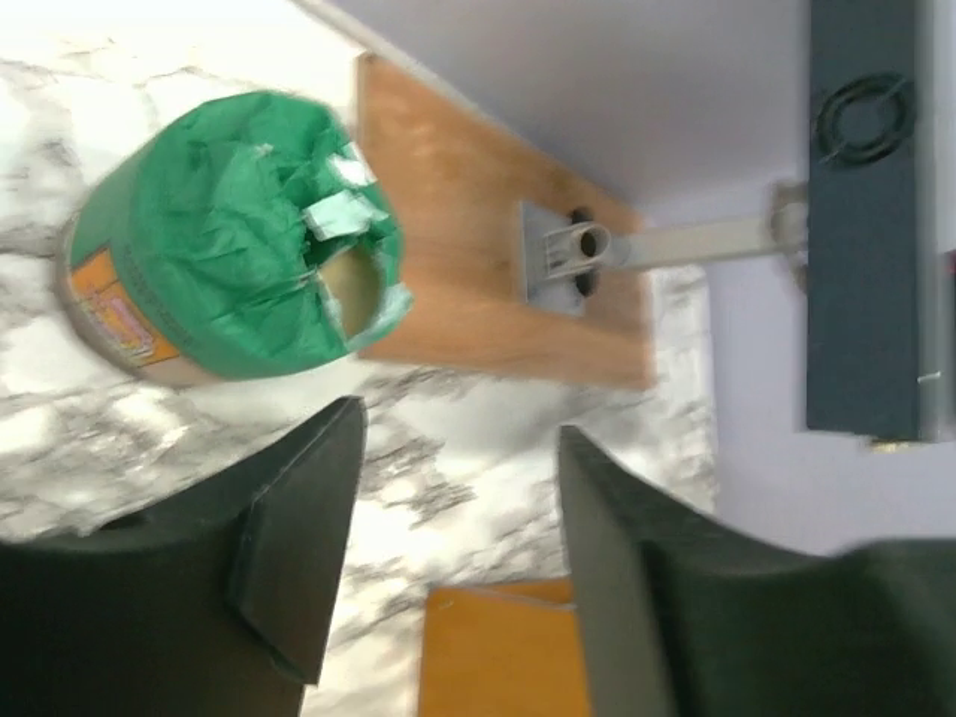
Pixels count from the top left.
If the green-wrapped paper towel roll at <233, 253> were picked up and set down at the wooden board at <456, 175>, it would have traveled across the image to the right.
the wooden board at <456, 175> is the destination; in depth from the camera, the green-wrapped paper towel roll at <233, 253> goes farther
